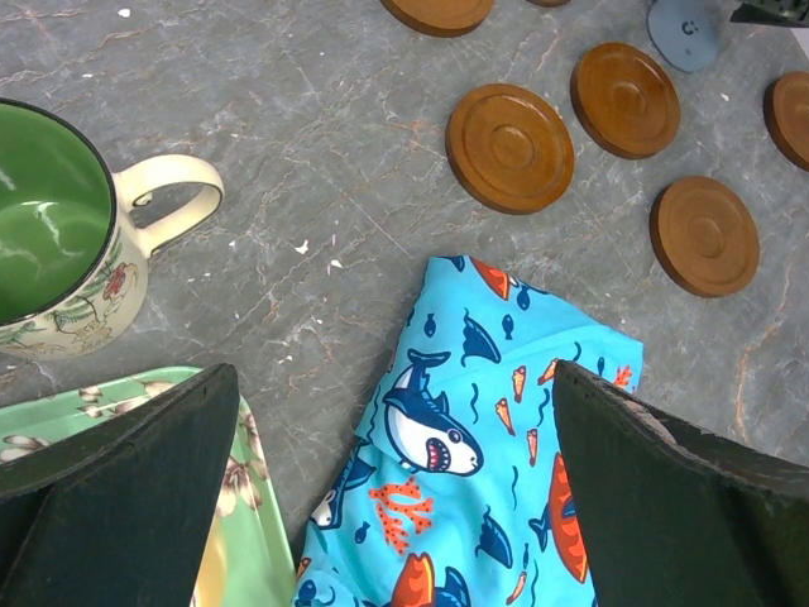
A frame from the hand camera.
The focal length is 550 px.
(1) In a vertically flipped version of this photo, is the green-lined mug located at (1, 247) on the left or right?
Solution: left
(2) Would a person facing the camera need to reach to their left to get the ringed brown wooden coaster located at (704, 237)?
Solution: yes
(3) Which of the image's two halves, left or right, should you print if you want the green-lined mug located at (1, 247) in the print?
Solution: left
